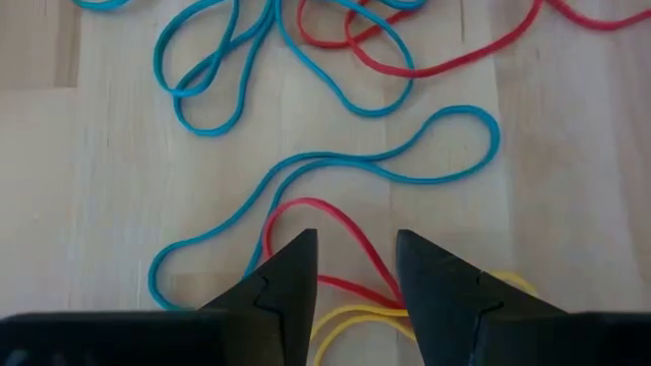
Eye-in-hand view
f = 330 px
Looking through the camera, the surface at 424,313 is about 0.08m away.
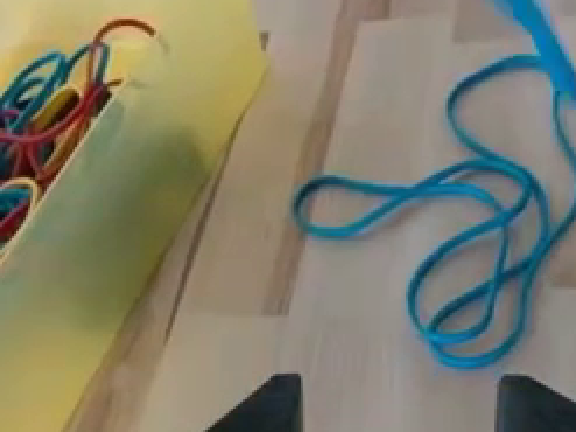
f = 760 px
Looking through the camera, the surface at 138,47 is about 0.39m away.
